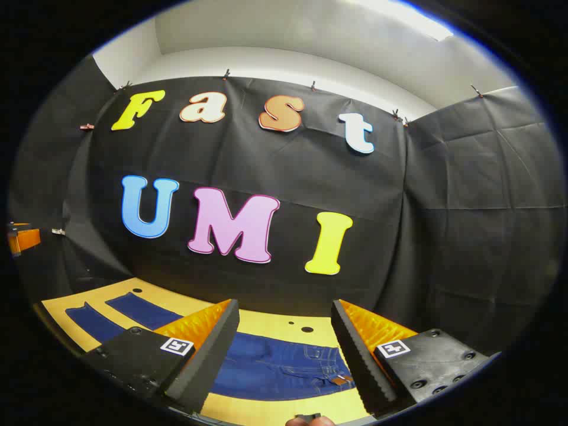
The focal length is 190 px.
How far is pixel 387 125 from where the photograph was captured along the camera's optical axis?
82.3 cm

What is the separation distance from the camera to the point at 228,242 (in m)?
0.732

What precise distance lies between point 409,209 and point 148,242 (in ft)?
4.122

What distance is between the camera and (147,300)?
0.562 metres

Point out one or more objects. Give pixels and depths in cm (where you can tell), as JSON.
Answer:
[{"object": "waist", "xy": [338, 368]}, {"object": "yellow table", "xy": [265, 323], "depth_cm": 67.9}]

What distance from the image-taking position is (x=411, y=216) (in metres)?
0.792

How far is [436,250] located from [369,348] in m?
0.895

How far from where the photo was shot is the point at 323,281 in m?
0.773

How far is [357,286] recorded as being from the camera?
0.789m

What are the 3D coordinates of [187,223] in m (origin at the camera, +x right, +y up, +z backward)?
(-0.400, -0.049, -0.711)

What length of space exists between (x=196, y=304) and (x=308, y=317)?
0.531 metres

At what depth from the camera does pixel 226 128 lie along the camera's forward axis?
722 millimetres

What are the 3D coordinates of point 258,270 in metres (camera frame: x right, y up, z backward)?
(-0.105, -0.271, -0.749)

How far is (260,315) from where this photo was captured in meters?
0.749

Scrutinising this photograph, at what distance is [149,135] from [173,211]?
0.431m
